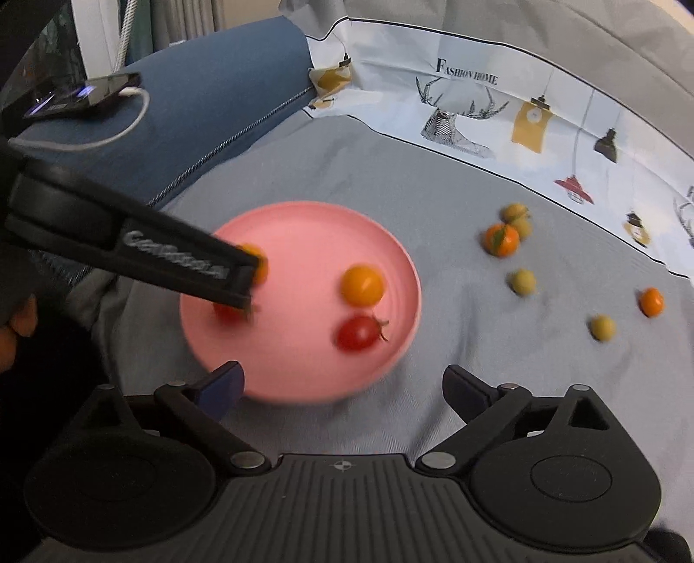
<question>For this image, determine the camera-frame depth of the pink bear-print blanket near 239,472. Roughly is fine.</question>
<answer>I can't tell, because I don't see any pink bear-print blanket.</answer>
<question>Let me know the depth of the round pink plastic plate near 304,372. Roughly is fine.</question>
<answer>24 cm.</answer>
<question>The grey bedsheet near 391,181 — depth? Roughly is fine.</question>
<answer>39 cm.</answer>
